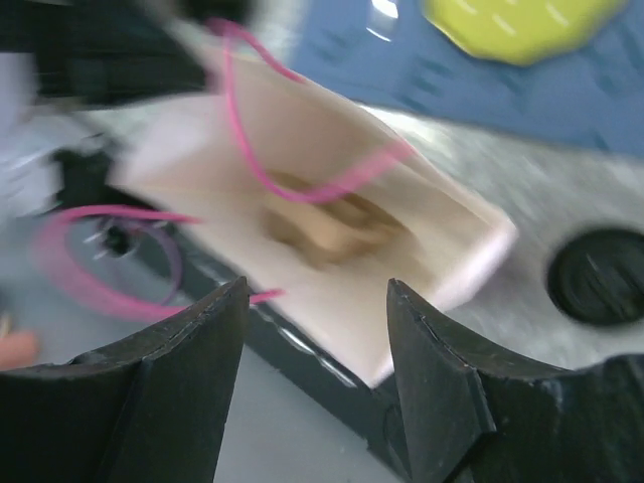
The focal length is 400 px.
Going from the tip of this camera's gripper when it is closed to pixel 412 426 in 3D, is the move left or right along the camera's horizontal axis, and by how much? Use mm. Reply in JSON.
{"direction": "right", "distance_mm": 27}

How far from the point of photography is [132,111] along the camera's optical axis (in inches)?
24.18

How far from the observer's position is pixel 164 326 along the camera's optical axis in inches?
3.79

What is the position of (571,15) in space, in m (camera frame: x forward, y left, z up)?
(0.389, -0.240, 0.223)

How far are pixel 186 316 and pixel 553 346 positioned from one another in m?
0.424

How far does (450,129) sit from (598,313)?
0.240 m

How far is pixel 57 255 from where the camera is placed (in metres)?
0.679

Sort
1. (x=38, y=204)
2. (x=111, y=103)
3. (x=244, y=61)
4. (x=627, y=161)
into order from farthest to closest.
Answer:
(x=38, y=204) → (x=627, y=161) → (x=244, y=61) → (x=111, y=103)

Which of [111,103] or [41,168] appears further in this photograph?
[41,168]

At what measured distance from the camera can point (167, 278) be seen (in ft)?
1.939

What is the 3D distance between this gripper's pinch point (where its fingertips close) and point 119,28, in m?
0.161

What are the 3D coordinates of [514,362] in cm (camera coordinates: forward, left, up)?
(7.2, -3.4, -2.3)

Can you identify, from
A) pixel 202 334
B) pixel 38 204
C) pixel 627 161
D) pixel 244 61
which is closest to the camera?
pixel 202 334

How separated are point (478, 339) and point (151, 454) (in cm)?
7.0

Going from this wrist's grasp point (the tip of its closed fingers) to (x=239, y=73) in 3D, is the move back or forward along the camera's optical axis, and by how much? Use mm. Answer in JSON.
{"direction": "forward", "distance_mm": 102}

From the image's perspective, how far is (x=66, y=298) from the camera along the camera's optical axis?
0.674m

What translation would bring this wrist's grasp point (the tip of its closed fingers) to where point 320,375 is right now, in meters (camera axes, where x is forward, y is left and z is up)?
(0.356, 0.006, -0.156)

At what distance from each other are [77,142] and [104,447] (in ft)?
2.400

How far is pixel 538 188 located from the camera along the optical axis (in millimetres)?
415

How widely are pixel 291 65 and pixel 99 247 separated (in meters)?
0.424

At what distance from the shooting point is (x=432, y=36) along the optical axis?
445mm

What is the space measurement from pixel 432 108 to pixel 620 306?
10.64 inches

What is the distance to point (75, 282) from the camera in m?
0.664

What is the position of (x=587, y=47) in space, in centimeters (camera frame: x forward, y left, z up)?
(39.1, -25.8, 19.2)

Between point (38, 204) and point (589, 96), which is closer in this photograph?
point (589, 96)

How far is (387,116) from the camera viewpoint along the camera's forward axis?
47.0 cm
